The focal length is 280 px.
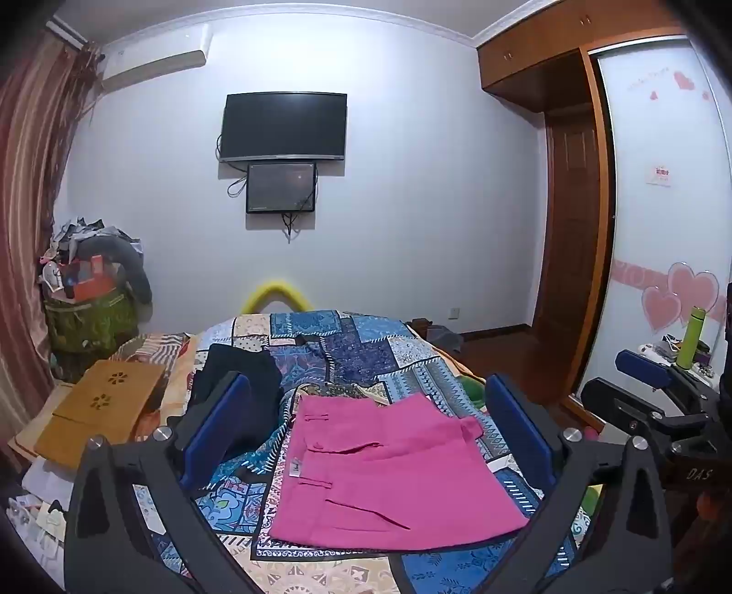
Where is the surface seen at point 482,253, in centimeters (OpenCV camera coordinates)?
(88.4, -31.5, 201.0)

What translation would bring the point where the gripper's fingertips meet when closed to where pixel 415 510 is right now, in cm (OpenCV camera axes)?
(6.1, 23.5, 14.1)

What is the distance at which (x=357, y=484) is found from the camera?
32.9cm

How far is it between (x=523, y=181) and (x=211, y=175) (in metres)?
2.305

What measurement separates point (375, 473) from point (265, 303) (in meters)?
1.446

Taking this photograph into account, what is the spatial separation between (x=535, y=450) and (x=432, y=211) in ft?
6.167

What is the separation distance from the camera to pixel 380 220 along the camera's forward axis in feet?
5.672

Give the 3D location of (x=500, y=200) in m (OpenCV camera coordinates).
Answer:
(1.040, -0.734, 1.932)

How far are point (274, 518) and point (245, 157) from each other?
1619mm

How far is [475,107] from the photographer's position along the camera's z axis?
1.669 metres

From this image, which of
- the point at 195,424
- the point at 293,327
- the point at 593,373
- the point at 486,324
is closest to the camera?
the point at 195,424

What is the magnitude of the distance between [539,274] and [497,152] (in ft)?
3.670

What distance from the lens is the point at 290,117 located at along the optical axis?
1344 millimetres

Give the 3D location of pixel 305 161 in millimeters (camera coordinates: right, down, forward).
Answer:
(-351, -754, 1451)

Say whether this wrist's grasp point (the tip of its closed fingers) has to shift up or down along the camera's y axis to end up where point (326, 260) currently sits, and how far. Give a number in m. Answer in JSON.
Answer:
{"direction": "up", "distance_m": 0.245}

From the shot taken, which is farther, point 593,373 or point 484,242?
point 484,242

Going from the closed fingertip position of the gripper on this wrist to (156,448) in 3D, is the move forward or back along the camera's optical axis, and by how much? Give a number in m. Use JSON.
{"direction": "back", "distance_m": 0.072}

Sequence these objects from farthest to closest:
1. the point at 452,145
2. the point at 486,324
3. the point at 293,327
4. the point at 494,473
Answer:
the point at 486,324
the point at 452,145
the point at 293,327
the point at 494,473

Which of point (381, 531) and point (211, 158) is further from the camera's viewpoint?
point (211, 158)

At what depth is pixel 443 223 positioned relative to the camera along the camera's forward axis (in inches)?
72.85

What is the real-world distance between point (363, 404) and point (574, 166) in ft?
7.525

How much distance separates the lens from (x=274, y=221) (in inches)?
61.44

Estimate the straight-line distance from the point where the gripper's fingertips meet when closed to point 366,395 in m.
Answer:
0.607

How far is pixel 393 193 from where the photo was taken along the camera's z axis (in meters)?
1.704

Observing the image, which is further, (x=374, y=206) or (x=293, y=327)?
(x=374, y=206)

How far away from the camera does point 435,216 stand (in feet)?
5.981

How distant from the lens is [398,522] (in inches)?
9.57
